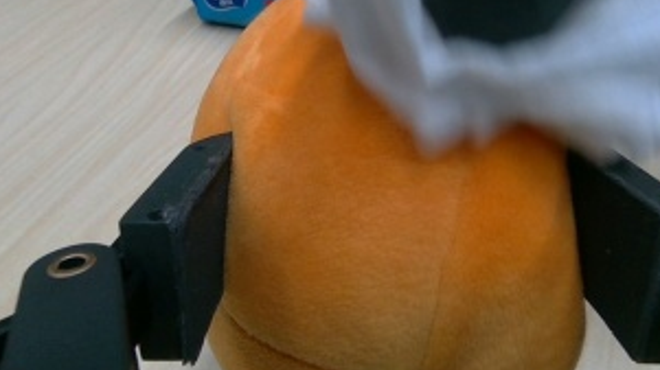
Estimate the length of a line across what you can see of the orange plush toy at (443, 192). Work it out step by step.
True size ≈ 5.6 cm
Opposite edges: (231, 192), (569, 192)
Apparent size = 569 − 231 = 338 px
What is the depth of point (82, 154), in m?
0.250
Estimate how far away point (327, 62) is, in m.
0.077
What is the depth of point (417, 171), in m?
0.070
